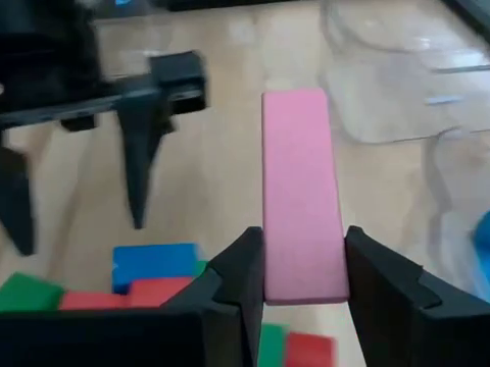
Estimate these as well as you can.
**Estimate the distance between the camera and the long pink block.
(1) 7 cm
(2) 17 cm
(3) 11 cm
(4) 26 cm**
3

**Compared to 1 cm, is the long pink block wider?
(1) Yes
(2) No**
1

